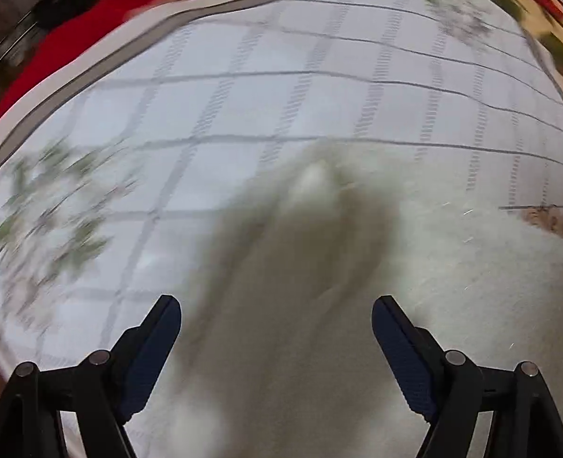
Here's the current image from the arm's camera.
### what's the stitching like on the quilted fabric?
It has rows of wavy stitched lines crossed by lines of short dashes.

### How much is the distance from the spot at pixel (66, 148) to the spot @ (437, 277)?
295 mm.

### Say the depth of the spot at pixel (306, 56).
201 mm.

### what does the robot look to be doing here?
It seems to be handling or folding a piece of cloth on a quilted surface.

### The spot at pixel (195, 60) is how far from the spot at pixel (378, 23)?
180 mm.

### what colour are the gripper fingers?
The gripper fingers are black.

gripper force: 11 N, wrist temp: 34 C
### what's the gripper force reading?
The gripper force reads 11 N.

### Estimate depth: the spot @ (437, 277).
184 mm.

